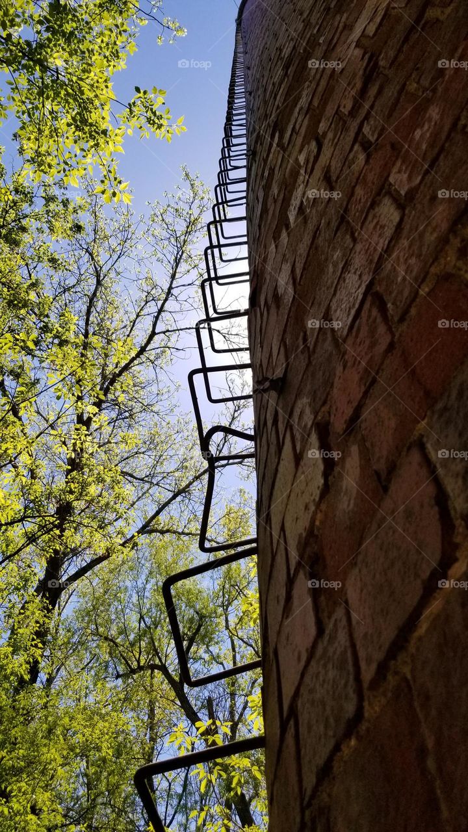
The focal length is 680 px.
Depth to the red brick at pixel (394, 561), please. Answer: 16.5 inches.
